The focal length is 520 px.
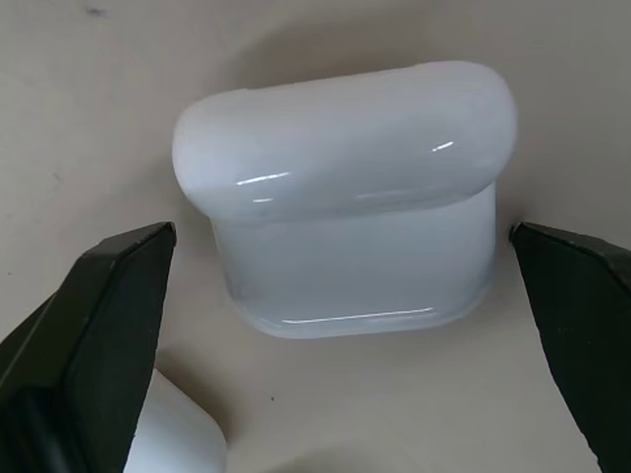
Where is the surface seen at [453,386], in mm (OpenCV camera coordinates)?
(27, 30, 104)

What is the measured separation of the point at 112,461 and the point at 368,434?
0.198ft

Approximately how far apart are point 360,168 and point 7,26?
0.065 metres

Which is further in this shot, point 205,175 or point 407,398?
point 407,398

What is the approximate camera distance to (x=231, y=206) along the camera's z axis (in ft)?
0.247

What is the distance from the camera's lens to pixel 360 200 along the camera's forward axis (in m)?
0.076

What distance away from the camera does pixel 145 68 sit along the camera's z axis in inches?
3.34

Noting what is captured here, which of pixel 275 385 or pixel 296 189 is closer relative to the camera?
pixel 296 189

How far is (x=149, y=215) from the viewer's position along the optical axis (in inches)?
3.79

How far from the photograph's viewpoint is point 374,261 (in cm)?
8.7

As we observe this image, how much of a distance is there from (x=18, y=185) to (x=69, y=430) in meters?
0.054

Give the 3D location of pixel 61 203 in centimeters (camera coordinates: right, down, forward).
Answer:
(-4.9, -0.6, 9.6)

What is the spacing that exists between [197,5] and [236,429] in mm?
90

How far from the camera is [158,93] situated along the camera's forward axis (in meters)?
0.086

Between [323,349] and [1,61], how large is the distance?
8.0 cm

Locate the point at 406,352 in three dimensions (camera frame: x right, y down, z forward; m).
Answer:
(0.018, 0.023, 0.103)

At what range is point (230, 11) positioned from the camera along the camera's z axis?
3.18 inches

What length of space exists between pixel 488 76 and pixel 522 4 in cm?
1.8

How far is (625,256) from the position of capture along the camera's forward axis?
7.7 centimetres

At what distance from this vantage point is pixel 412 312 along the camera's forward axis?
0.302 ft

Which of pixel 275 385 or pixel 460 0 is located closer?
pixel 460 0
